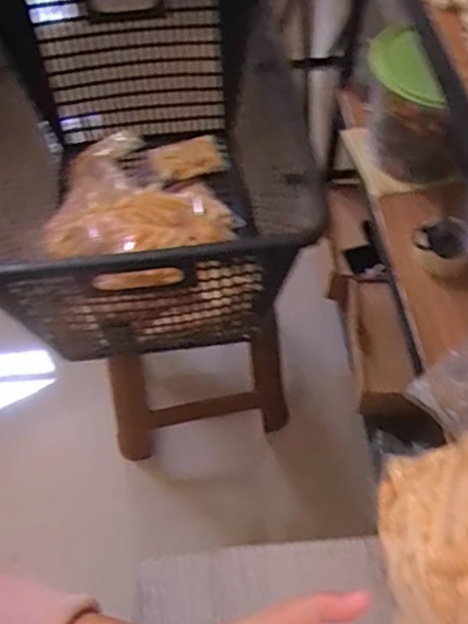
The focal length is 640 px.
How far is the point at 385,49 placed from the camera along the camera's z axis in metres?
1.038

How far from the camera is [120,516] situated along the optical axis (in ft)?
4.644

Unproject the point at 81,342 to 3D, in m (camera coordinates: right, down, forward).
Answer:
(-0.211, 0.042, 0.882)

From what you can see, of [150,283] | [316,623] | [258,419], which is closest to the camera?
[316,623]

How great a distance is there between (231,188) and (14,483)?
0.817 m

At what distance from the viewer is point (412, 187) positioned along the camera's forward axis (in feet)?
3.709

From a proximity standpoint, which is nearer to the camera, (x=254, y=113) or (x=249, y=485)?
(x=254, y=113)

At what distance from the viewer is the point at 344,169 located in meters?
1.761

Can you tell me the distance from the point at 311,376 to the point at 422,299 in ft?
2.133

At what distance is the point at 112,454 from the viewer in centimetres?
141.0

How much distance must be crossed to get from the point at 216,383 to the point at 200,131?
483mm

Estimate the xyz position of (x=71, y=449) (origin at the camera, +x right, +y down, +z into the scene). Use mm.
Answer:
(-362, 305, 1420)

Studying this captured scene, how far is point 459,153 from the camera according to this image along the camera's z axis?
105.7cm

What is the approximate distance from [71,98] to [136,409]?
0.609 meters

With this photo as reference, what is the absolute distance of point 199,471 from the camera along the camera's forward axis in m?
1.404

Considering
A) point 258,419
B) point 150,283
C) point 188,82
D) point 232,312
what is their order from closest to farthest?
point 150,283, point 232,312, point 188,82, point 258,419

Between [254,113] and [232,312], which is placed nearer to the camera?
[232,312]

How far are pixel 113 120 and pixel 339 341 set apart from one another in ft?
2.428

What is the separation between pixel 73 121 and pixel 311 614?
40.20 inches

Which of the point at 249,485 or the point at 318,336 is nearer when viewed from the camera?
the point at 249,485

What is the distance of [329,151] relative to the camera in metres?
1.458

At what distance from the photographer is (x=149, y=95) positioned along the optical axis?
114.2 cm

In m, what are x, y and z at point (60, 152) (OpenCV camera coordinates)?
(-0.317, -0.291, 1.153)
